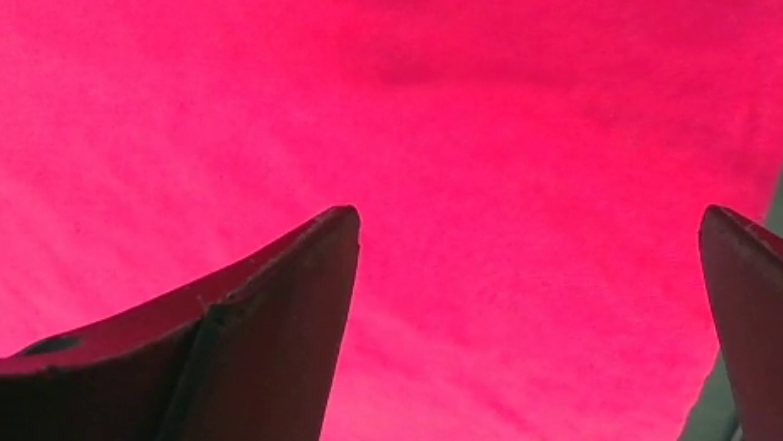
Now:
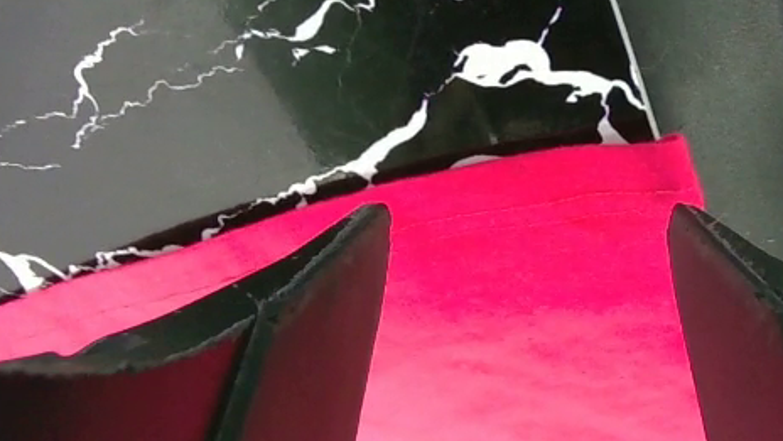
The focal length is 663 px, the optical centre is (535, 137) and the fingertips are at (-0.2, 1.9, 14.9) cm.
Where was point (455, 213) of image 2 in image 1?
out of view
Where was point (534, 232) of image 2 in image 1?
out of view
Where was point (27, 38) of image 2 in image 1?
out of view
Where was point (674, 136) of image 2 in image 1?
out of view
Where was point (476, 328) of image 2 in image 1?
[553, 70]
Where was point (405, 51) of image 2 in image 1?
out of view
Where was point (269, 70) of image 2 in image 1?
out of view
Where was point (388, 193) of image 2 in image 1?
out of view
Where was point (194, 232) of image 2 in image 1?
out of view
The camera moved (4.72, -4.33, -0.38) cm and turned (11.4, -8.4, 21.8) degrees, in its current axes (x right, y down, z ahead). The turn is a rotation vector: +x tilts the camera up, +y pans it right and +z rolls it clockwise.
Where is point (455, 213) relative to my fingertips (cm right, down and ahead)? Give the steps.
Match in image 1: out of view, so can't triangulate
Depth by eye ≈ 16.8 cm
Right of the camera = (x - centre x) · depth / focal length = (455 - 535) · 16.8 / 663 = -2.0 cm
Down from the camera = (y - centre y) · depth / focal length = (213 - 137) · 16.8 / 663 = 1.9 cm
From the fingertips = (right, down, depth) - fingertips = (-2.0, 1.9, 16.8) - (-0.2, 1.9, 14.9) = (-1.8, 0.0, 1.9) cm
Between the fingers? maybe
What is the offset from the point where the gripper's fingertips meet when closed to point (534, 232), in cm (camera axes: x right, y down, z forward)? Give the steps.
Match in image 1: out of view, so can't triangulate
Depth by eye ≈ 16.7 cm
Right of the camera = (x - centre x) · depth / focal length = (534 - 535) · 16.7 / 663 = 0.0 cm
Down from the camera = (y - centre y) · depth / focal length = (232 - 137) · 16.7 / 663 = 2.4 cm
From the fingertips = (right, down, depth) - fingertips = (0.0, 2.4, 16.7) - (-0.2, 1.9, 14.9) = (0.2, 0.5, 1.8) cm
Between the fingers? maybe
